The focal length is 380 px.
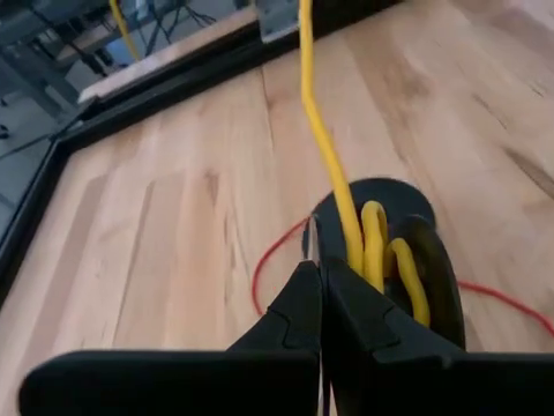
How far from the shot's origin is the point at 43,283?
33.2cm

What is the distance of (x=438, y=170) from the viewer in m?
0.230

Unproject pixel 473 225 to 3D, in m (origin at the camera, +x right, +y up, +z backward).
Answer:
(0.107, -0.010, -0.199)

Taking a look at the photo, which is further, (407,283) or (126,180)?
(126,180)

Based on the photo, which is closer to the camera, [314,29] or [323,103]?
[323,103]

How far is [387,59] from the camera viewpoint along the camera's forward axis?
0.321m

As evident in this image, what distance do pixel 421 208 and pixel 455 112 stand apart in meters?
0.108

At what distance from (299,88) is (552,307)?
266 mm

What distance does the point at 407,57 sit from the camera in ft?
1.021

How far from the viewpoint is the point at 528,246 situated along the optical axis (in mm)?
181

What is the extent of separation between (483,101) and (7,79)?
2.560 metres

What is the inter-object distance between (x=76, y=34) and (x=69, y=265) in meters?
2.313

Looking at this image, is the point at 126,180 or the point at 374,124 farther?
the point at 126,180

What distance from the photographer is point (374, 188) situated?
0.201 m

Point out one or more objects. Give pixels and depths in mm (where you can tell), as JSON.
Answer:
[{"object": "black spool", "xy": [423, 250], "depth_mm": 108}, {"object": "red cord", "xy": [259, 269]}, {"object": "yellow cord", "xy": [322, 138]}]

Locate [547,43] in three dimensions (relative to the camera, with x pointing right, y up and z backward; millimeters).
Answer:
(191, 116, -256)

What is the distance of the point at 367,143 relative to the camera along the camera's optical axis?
0.886 ft

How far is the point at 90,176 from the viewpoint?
0.418 m
